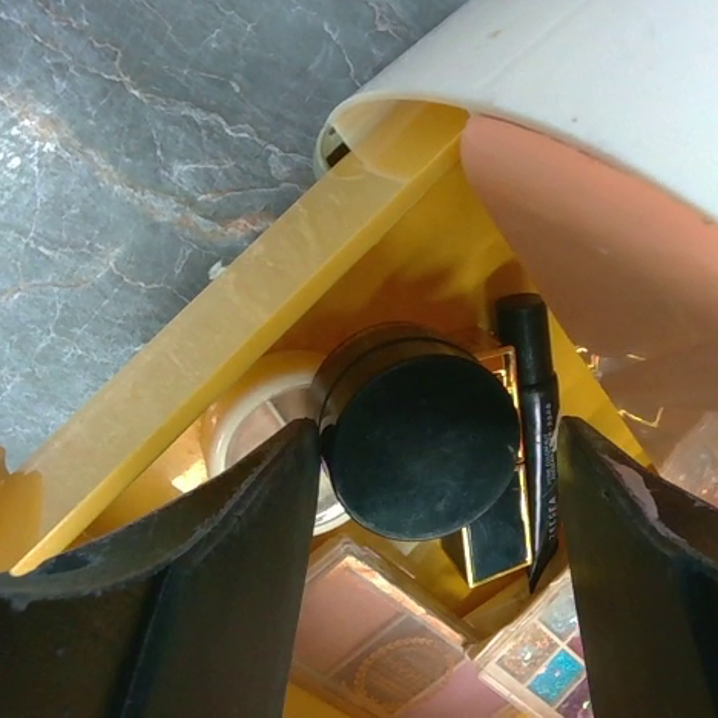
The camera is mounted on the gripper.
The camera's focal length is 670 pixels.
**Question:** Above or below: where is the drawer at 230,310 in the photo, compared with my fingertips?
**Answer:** above

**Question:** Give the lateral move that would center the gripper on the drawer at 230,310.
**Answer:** 4.1 centimetres to the left

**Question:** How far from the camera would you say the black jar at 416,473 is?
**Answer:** 14.3 centimetres

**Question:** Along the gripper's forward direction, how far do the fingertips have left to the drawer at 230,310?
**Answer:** 1.1 centimetres

